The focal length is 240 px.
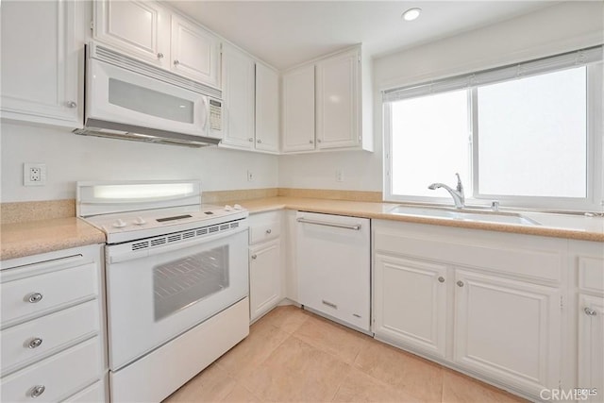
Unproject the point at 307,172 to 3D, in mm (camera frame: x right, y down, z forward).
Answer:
(57, -324, 2652)

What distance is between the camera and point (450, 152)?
197 cm

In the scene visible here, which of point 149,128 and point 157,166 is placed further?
point 157,166

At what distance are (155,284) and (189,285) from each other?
201 mm

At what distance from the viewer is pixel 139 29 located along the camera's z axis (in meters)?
1.38

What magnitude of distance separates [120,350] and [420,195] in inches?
87.4

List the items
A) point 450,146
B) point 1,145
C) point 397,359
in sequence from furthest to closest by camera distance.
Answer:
point 450,146 > point 397,359 > point 1,145

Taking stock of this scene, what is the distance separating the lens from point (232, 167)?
231 centimetres

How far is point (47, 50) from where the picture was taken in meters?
1.09

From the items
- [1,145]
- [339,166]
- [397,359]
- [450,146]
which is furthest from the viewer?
[339,166]

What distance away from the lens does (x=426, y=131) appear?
2.08 m

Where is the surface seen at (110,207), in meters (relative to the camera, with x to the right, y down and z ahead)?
(-1.17, 0.03, 1.47)

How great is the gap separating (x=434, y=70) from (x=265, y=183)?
6.17 ft

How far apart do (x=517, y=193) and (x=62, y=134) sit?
9.59ft

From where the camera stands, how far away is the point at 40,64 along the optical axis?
1073 mm

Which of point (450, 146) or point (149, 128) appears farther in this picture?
point (450, 146)

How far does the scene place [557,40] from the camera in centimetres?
151

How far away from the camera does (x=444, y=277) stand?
4.48ft

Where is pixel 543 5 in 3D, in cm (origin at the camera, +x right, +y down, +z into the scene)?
(153, -124, 152)

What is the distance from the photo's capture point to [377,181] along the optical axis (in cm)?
223

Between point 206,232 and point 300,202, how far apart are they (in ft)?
3.39

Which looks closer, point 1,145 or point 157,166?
point 1,145

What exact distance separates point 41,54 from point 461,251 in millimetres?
2252
